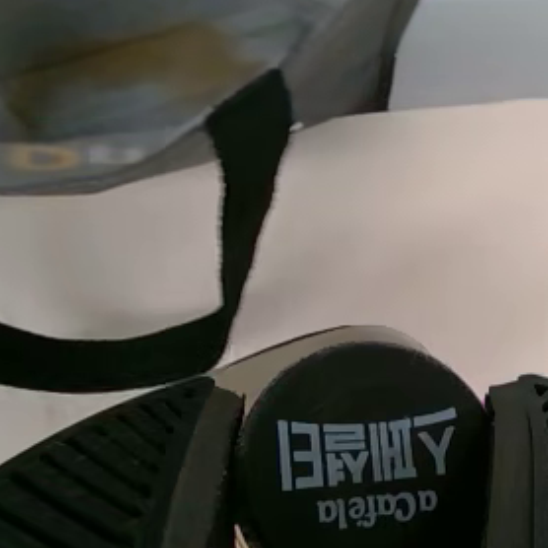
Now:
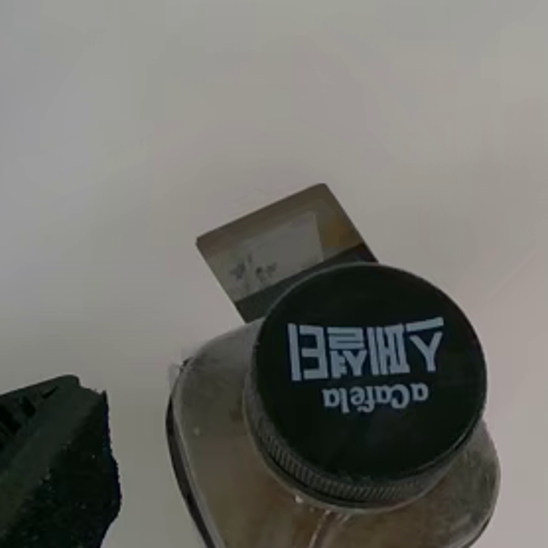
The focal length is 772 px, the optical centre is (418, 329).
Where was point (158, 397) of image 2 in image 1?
hidden
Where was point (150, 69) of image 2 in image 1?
[529, 259]
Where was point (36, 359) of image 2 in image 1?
hidden
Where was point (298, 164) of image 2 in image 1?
out of view
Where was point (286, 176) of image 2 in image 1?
out of view
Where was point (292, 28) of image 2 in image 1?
out of view
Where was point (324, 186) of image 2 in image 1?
out of view
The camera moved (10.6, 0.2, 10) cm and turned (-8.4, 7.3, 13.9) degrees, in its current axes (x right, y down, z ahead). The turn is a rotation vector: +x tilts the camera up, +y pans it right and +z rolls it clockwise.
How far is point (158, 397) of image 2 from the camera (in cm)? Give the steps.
Match in image 1: hidden, so can't triangulate
Depth ~ 28.3 cm
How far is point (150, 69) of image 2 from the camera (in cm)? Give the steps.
Match in image 1: (529, 259)
Lens distortion: small
Corrected for the turn = (529, 259) rotated by (8.4, -7.3, -13.9) degrees = (398, 131)
Disparity in x = 398 - 150 = 248 px
Pixels from centre = 398 - 418 = -20 px
Depth = (focal length * move right - pixels from centre * move ahead) / disparity = (772 * 10.6 - (-20) * 10) / 248 = (8183.2 - (-200)) / 248 = 8383.2 / 248 = 33.8 cm
